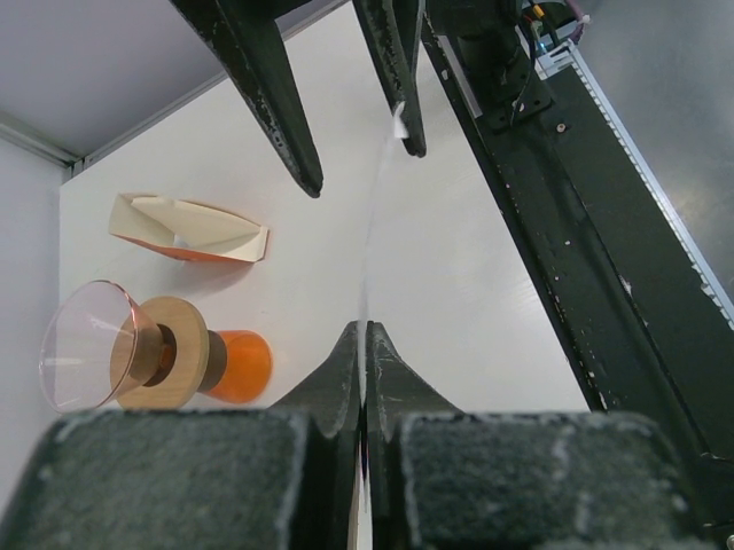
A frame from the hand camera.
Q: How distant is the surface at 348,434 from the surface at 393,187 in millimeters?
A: 502 millimetres.
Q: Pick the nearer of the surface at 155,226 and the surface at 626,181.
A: The surface at 626,181.
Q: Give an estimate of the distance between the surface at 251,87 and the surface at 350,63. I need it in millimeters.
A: 565 millimetres.
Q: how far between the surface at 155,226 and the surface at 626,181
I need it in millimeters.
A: 557 millimetres.
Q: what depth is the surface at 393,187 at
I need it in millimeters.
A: 543 millimetres.
